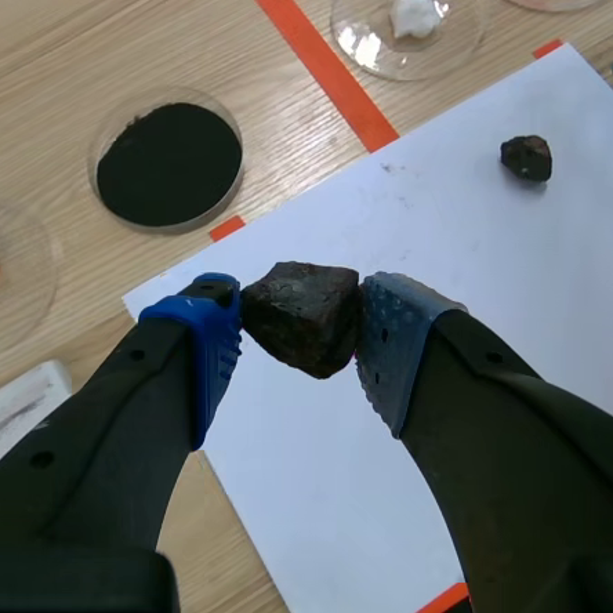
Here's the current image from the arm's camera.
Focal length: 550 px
In reality, the dark brown mineral chunk is 3.1 cm wide.
Depth-wise, of the white paper sheet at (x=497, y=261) and the dark brown mineral chunk, the nearer is the dark brown mineral chunk.
